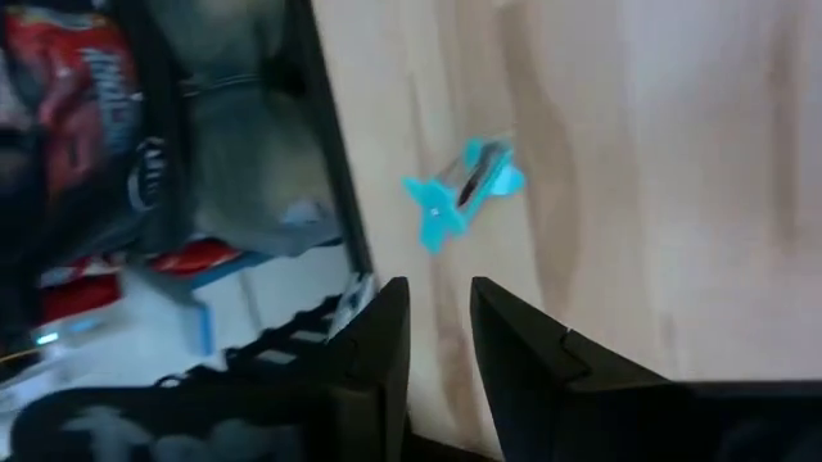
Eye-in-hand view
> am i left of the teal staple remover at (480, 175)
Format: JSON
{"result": true}
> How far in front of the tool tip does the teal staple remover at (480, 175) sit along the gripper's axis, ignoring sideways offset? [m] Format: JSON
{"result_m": 0.087}
